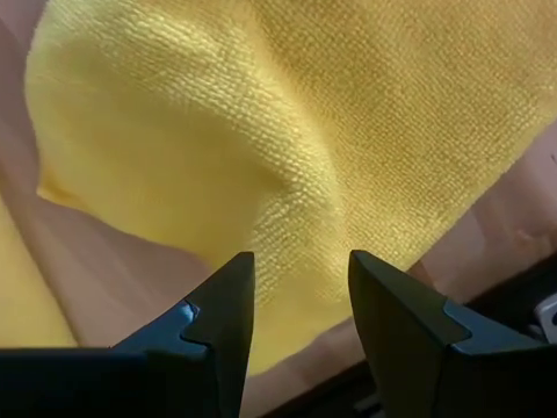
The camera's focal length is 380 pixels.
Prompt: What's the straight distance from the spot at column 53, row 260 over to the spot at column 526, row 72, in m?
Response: 0.196

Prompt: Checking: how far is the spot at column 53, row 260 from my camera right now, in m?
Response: 0.171

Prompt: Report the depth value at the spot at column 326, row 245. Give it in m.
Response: 0.117

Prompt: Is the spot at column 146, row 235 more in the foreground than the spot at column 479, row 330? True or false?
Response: false

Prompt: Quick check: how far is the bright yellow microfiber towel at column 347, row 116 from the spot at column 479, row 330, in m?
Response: 0.068

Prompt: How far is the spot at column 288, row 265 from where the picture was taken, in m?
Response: 0.118

